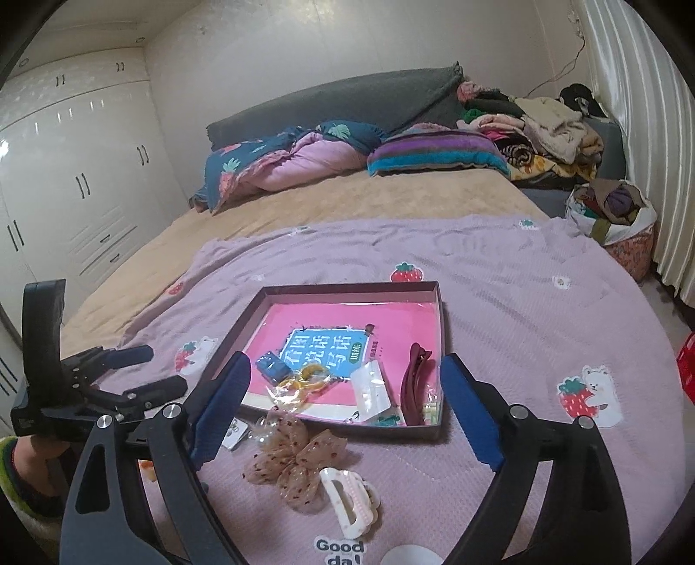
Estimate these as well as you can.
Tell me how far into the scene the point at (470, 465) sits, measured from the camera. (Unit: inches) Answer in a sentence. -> The point at (470, 465) sits about 7.6 inches away.
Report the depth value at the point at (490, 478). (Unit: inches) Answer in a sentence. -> It's 6.8 inches away.
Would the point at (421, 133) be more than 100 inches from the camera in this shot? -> Nope.
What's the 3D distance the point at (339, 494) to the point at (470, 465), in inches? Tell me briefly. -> 5.0 inches
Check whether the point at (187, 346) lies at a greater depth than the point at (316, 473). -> Yep.
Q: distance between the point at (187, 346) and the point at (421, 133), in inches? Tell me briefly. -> 47.1 inches
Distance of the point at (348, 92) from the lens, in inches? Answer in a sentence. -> I'd say 64.1 inches.
